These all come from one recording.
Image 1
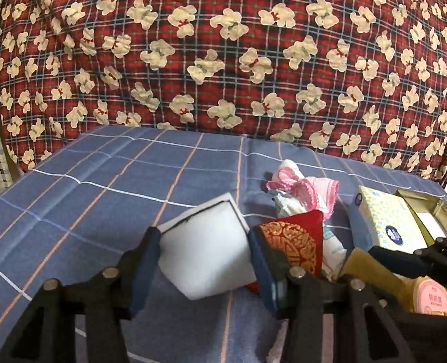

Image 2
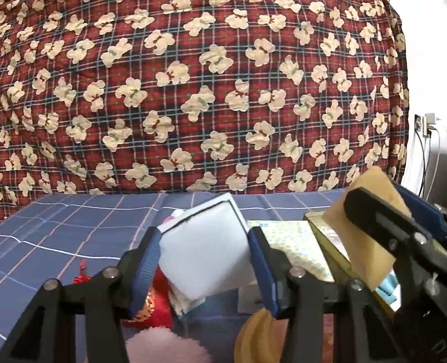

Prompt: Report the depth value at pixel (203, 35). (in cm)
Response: It's 40.2cm away.

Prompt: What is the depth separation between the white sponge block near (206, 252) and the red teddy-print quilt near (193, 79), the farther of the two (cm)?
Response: It's 31.7cm farther away.

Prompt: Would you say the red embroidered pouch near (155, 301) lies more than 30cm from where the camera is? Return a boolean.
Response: False

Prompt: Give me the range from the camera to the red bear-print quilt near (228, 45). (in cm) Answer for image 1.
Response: The camera is 36.0cm from the red bear-print quilt near (228, 45).

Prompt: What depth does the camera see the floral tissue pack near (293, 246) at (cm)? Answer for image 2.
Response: I'd estimate 22.1cm.

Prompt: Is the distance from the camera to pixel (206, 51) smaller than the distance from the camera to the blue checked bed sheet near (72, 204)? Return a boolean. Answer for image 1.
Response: False

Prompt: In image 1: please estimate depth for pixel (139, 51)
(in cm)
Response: About 36.7cm.

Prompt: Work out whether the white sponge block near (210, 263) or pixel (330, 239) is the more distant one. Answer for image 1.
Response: Pixel (330, 239), by depth.

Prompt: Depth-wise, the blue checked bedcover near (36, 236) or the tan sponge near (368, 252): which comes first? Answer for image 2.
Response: The tan sponge, by the look of it.

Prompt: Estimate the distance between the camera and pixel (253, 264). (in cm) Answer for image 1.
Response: Roughly 10.8cm from the viewpoint.

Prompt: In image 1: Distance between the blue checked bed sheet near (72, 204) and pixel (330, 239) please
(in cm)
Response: About 29.5cm.

